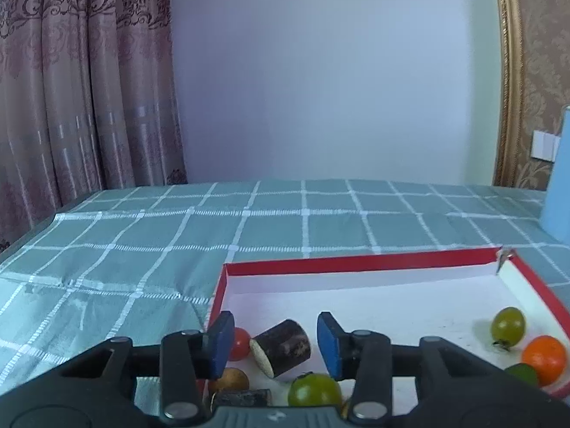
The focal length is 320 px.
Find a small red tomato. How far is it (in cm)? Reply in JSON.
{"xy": [241, 353], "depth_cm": 22.4}
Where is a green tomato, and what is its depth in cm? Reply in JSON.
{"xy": [509, 322], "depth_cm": 20.6}
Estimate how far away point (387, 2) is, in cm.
78.8
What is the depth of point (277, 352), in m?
0.20
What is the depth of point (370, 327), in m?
0.26
